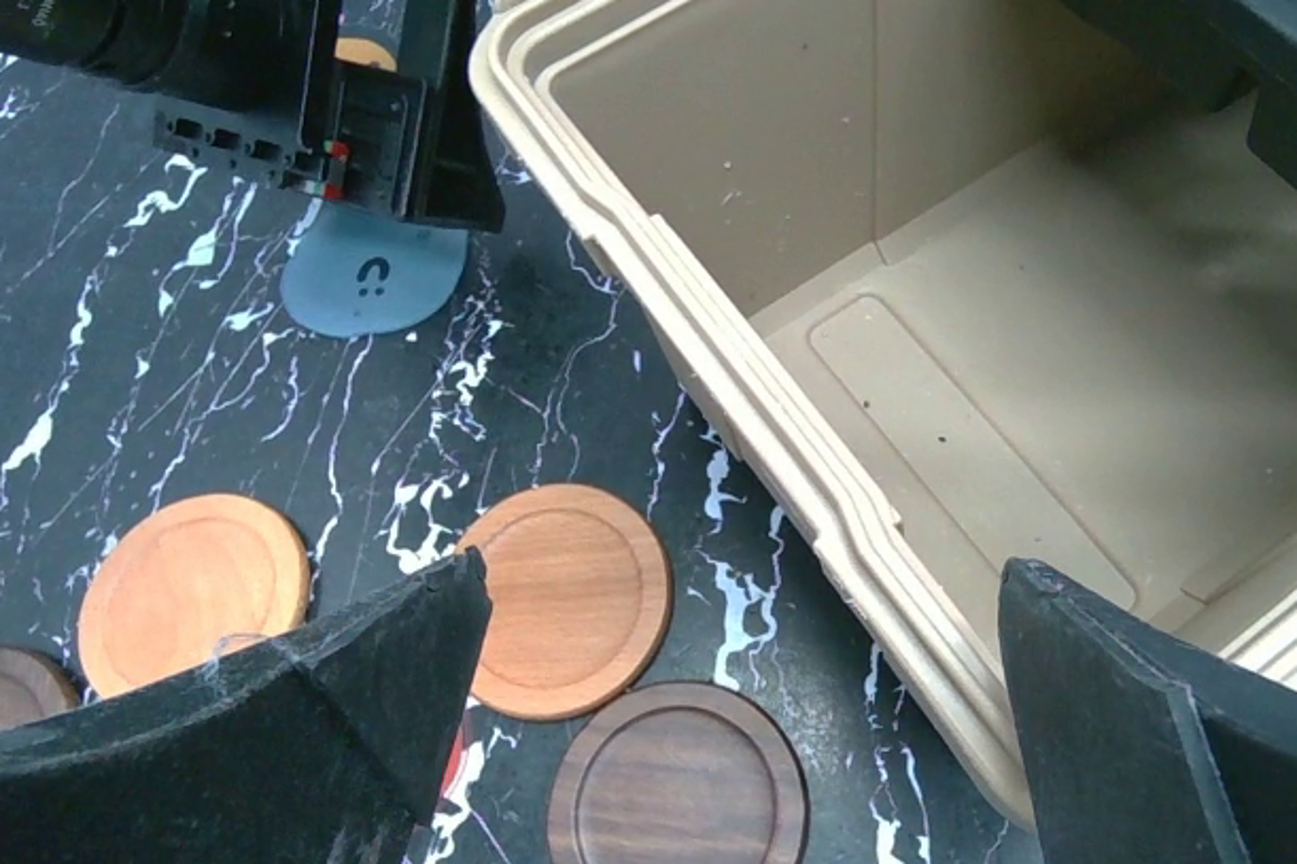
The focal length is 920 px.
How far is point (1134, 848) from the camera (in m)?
0.094
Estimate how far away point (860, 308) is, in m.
0.384
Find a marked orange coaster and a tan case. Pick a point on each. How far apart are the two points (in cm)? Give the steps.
Marked orange coaster: pixel (578, 565), depth ~ 34.9 cm
Tan case: pixel (1041, 344), depth ~ 37.2 cm
Gap in the image plane ~ 20.1 cm
Depth gap = 37.2 - 34.9 = 2.3 cm
Straight-line distance = sqrt(gap in the image plane**2 + depth gap**2) = sqrt(20.1**2 + 2.3**2) = 20.2 cm
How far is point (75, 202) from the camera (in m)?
0.445
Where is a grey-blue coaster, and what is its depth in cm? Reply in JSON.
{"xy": [372, 274], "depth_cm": 41.5}
